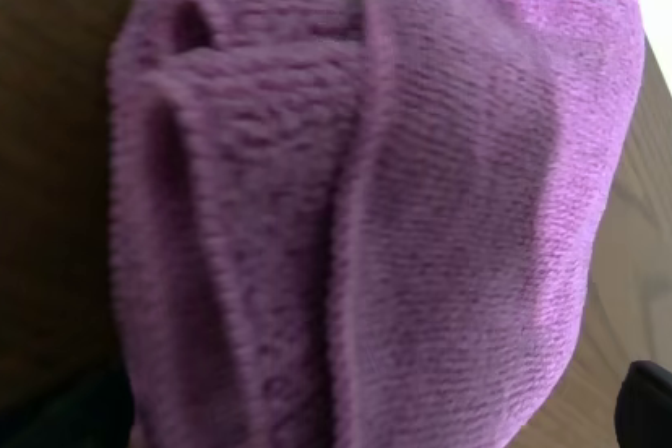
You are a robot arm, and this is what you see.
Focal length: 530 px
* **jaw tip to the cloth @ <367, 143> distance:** 44 mm.
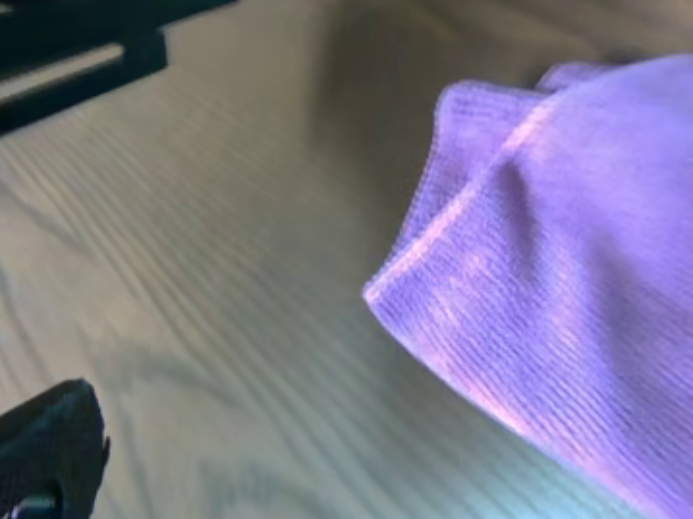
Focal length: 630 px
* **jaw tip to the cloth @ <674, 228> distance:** 95 mm.
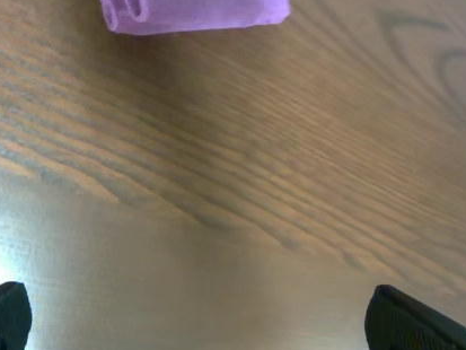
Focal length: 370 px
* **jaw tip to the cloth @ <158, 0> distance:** 202 mm.
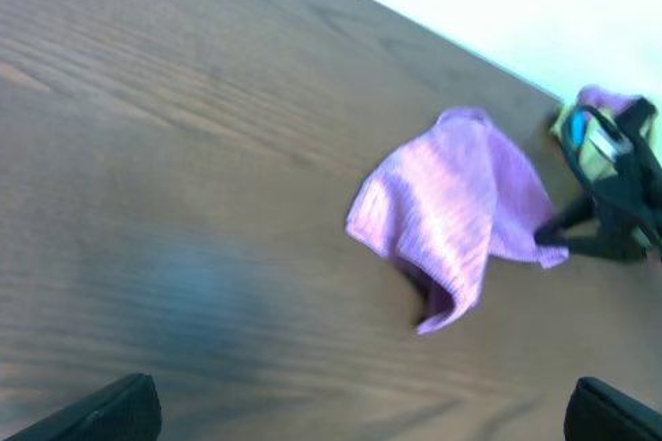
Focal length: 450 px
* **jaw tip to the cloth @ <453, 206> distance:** 278 mm.
